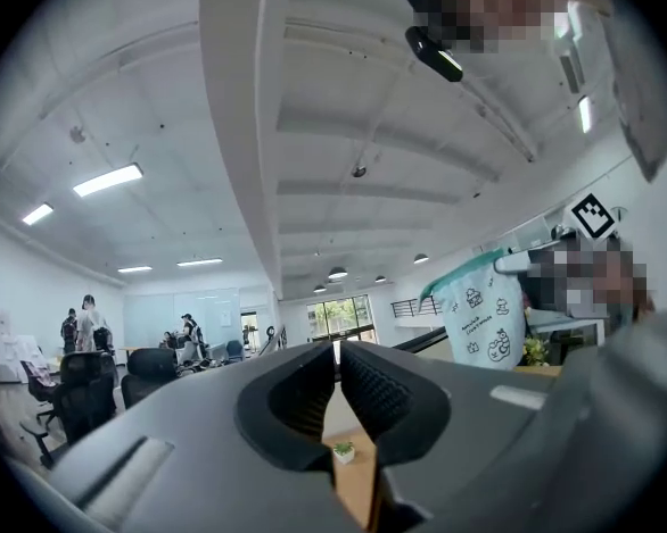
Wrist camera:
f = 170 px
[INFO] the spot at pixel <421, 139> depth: 2.4 m
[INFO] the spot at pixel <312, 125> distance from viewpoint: 1.9 m
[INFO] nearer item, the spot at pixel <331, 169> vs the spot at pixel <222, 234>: the spot at pixel <331, 169>
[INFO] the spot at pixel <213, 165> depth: 2.2 m
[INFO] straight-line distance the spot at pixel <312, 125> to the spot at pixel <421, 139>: 1.9 m
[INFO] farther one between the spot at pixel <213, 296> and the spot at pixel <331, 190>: the spot at pixel <213, 296>
